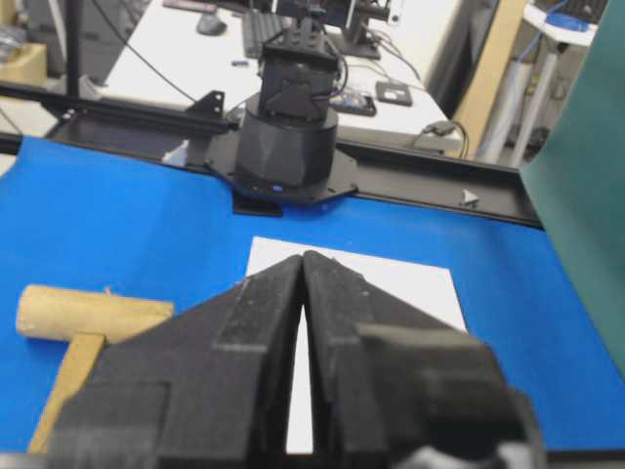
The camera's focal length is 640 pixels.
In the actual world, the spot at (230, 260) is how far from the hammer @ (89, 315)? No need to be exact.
18 cm
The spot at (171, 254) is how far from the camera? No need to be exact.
64 cm
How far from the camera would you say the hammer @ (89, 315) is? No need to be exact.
50 cm
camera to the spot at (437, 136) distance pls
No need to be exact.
113 cm
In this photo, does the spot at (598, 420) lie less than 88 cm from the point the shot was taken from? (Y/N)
Y
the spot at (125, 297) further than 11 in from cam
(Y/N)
Y
